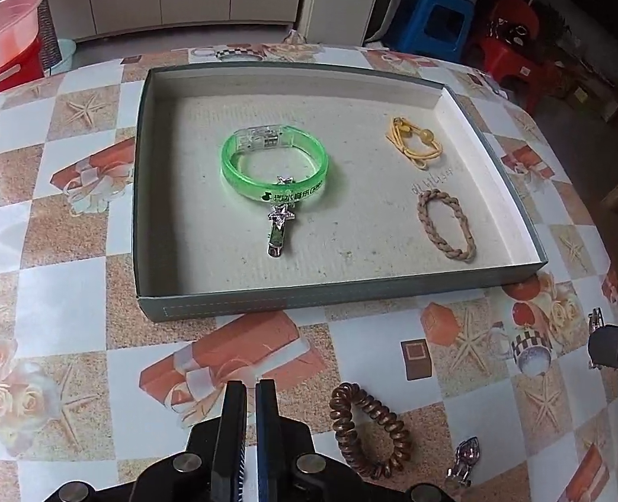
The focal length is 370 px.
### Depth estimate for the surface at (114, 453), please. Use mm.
About 154 mm.

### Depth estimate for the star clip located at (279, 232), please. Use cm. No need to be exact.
Around 23 cm.

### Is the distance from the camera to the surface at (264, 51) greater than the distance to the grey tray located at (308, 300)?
yep

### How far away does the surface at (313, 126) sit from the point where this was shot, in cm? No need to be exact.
Maybe 30 cm.

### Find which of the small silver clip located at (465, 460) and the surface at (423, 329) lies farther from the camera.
Probably the surface at (423, 329).

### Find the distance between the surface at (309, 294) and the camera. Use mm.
Around 199 mm.

